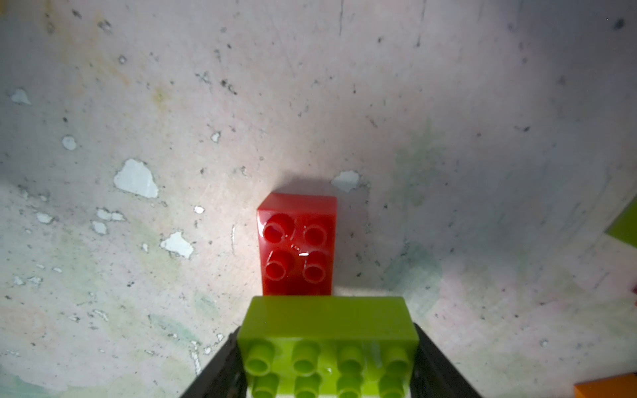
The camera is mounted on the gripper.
Query: relative position of the red plastic brick at pixel (296,244) wrt fingertips in gripper coords
Result: 1.0cm left, 3.8cm up, 0.7cm forward
Query: how far r the fingers from the lime plastic brick at pixel (328,344)
Result: 2.9cm
